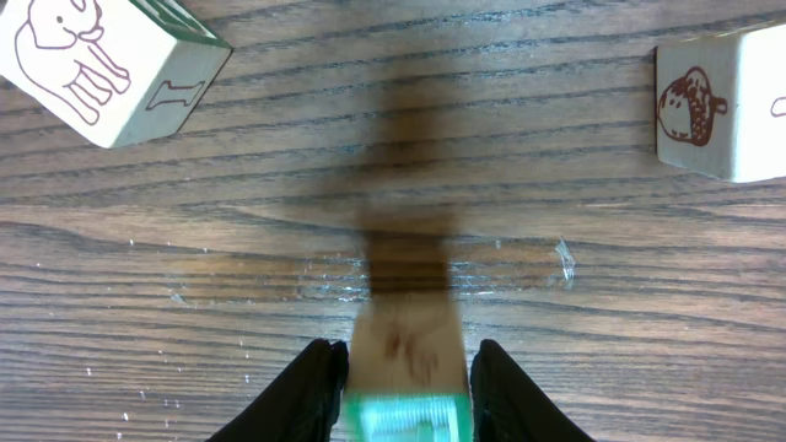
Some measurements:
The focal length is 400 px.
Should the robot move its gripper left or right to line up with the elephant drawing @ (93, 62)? Left.
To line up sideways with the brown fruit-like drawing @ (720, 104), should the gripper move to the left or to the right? Right.
